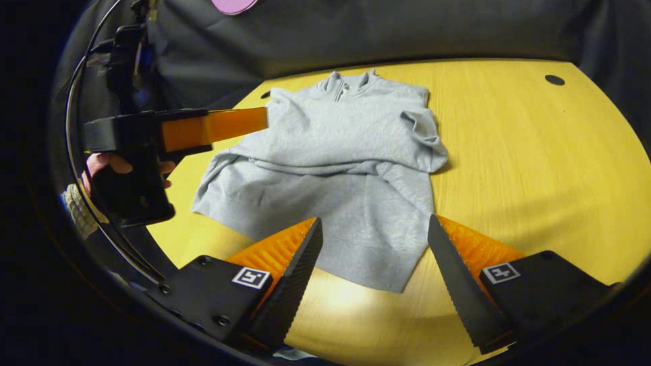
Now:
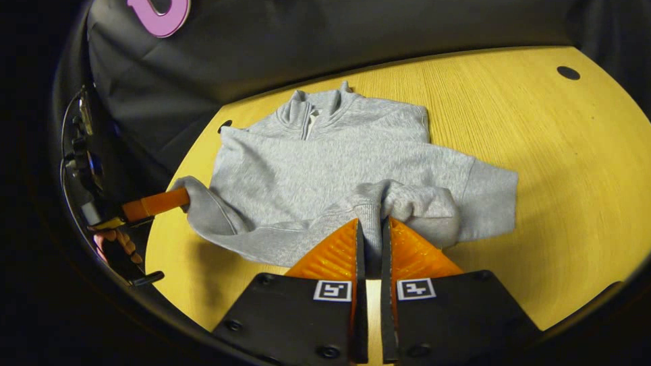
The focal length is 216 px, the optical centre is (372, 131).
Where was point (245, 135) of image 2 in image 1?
[291, 95]
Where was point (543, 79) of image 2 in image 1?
[528, 81]
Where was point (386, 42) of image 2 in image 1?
[408, 43]
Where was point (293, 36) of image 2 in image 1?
[338, 31]
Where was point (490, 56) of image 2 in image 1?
[490, 62]
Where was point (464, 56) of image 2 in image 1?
[469, 61]
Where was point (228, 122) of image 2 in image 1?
[269, 91]
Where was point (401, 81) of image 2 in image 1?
[415, 74]
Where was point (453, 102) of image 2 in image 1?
[450, 89]
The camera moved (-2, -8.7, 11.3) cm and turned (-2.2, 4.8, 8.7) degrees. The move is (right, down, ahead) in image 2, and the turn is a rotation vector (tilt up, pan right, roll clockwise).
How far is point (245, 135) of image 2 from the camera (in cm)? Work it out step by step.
Same point in image 1: (291, 95)
Lens distortion: too large to triangulate
Depth by eye ≈ 33.2 cm
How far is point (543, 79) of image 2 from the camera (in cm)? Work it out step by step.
Same point in image 1: (528, 81)
Lens distortion: too large to triangulate
Depth by eye ≈ 30.7 cm
